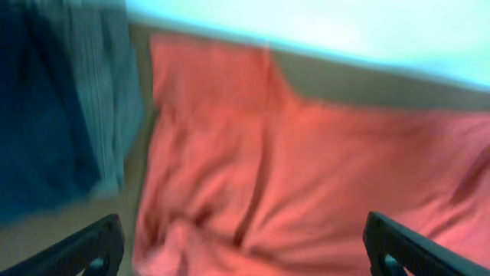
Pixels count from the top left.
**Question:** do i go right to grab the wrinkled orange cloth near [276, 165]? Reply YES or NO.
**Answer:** YES

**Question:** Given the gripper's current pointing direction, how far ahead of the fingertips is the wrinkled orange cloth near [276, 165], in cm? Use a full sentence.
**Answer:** Moving straight along its axis, the tool tip reaches the level of the wrinkled orange cloth near [276, 165] after 23 cm.

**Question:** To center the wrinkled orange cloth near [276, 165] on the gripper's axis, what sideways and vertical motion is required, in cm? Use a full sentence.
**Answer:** To line the gripper up with the wrinkled orange cloth near [276, 165] in its own frame, it should move 4 cm right and 11 cm down.

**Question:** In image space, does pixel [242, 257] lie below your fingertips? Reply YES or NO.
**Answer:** YES.

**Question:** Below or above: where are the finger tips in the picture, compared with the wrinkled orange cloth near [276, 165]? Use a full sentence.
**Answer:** The finger tips appear below the wrinkled orange cloth near [276, 165] in the picture.

